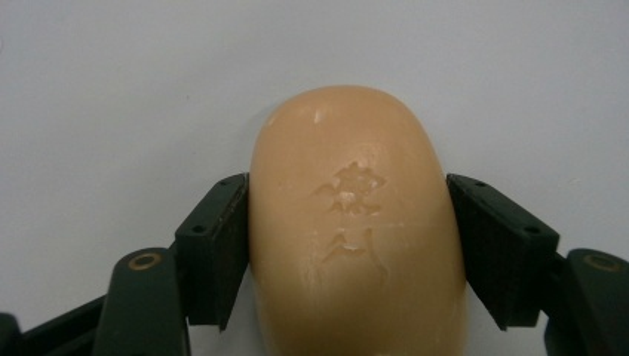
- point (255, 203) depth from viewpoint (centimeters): 8
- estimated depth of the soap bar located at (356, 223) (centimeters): 7
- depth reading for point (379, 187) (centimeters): 8
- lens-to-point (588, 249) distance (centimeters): 6
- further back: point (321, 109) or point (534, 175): point (534, 175)
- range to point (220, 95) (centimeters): 12
